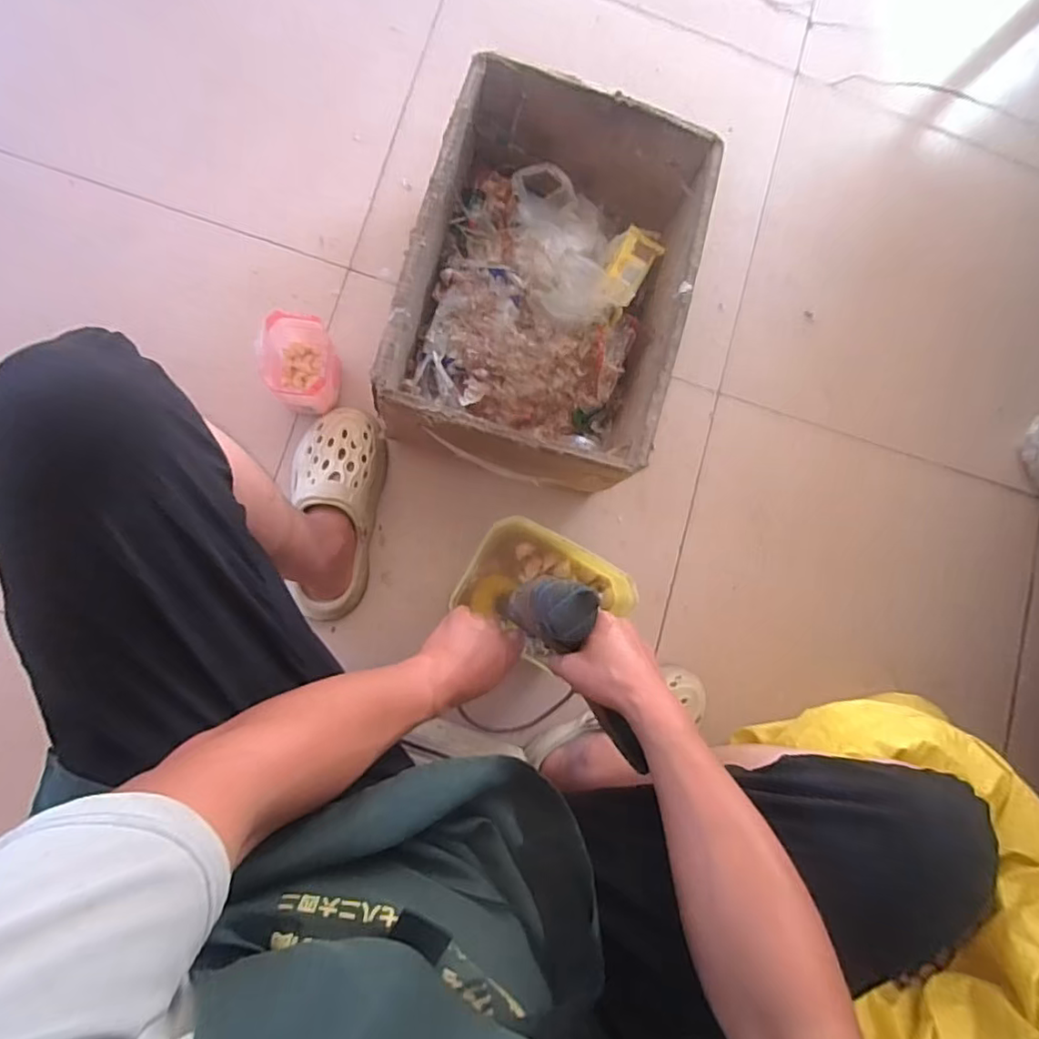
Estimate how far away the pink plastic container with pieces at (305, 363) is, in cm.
78.0
